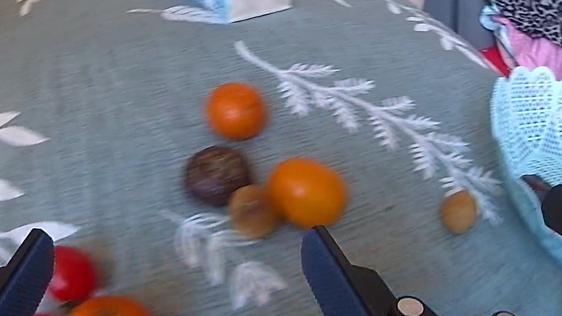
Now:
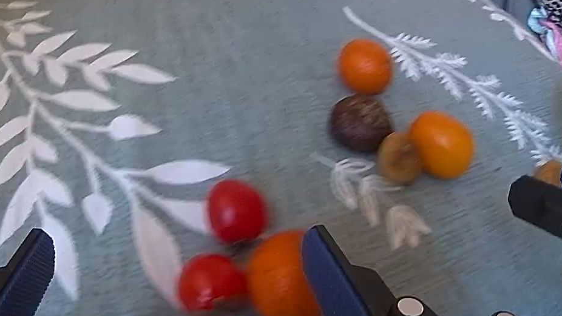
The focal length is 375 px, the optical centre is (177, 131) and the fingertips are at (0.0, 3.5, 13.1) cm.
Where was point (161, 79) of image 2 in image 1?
[34, 140]
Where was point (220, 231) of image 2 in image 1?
[53, 292]
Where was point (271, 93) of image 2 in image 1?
[133, 147]
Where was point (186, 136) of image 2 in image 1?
[45, 198]
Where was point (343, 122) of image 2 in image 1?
[193, 177]
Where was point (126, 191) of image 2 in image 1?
out of view
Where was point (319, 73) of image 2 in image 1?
[190, 120]
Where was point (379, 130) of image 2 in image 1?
[230, 184]
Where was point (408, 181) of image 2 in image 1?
[265, 234]
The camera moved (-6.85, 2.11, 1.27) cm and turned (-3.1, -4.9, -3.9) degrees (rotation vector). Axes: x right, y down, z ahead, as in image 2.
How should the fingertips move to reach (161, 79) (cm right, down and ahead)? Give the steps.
In image 1: (34, 140)
Lens distortion: too large to triangulate
Depth by eye ≈ 24.6 cm
Right of the camera = (x - centre x) × depth / focal length = (161 - 177) × 24.6 / 375 = -1.0 cm
Down from the camera = (y - centre y) × depth / focal length = (79 - 131) × 24.6 / 375 = -3.4 cm
From the fingertips = (right, down, depth) - fingertips = (-1.0, -3.4, 24.6) - (0.0, 3.5, 13.1) = (-1.0, -6.9, 11.5) cm
Between the fingers? no
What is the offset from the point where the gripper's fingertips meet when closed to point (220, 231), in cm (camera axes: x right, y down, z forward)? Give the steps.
In image 1: (53, 292)
Lens distortion: too large to triangulate
Depth by eye ≈ 15.2 cm
Right of the camera ≈ 1.8 cm
Down from the camera ≈ 4.2 cm
From the fingertips = (right, down, depth) - fingertips = (1.8, 4.2, 15.2) - (0.0, 3.5, 13.1) = (1.8, 0.7, 2.1) cm
Between the fingers? no
